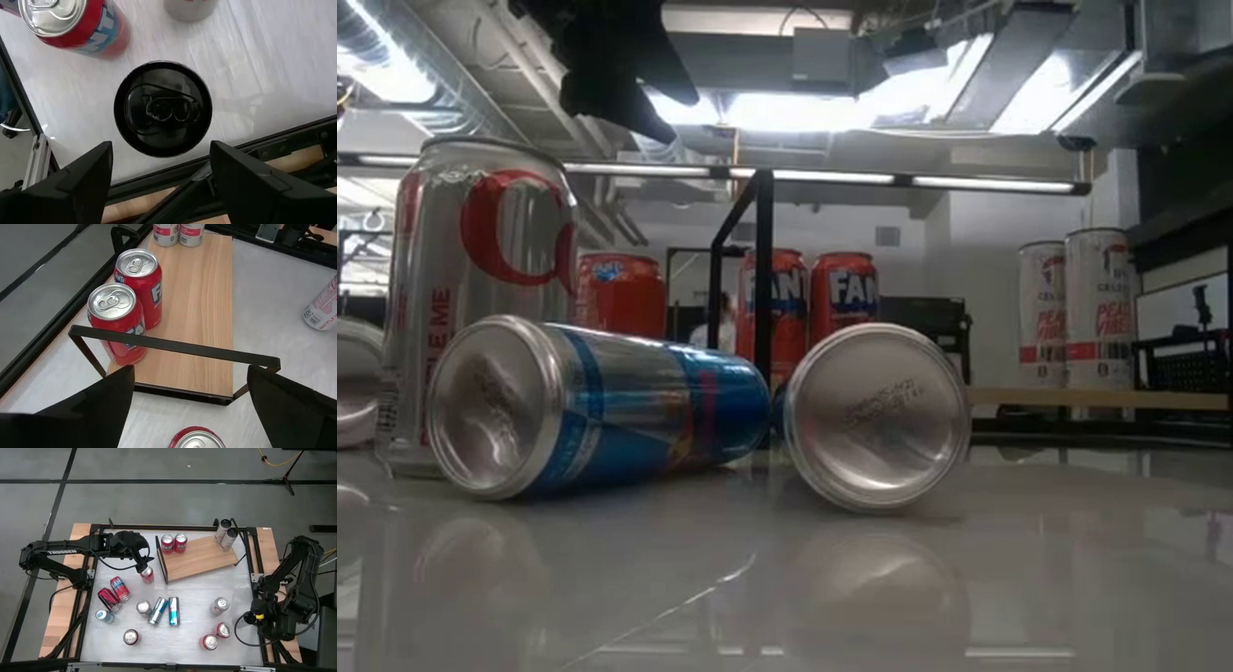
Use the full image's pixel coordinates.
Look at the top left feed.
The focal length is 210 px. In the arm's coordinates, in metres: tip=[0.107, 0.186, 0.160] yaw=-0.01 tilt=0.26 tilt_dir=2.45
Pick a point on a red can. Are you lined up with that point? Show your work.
Red can: at (71, 23)
Going straight down, the gripper lands at: (167, 144)
Error right in the picture ≈ -0.073 m
Error up in the picture ≈ 0.075 m
Picture right, in the arm's axes = (cos(yaw), sin(yaw)) = (cos(-0.01), sin(-0.01)) = (1.000, -0.010)
Picture up, in the arm's axes = (-sin(yaw), cos(yaw)) = (0.010, 1.000)
Move = error right × picture right + error up × picture up = -0.073 × (1.000, -0.010) + 0.075 × (0.010, 1.000) = (-0.072, 0.076) m
Goal = tip + move = (0.107, 0.186) + (-0.072, 0.076) = (0.035, 0.262) m
Length of the move = √((-0.072)² + 0.076²) = 0.105 m
Lined up (within 0.02 m)? 0.105 ≥ 0.02, so no
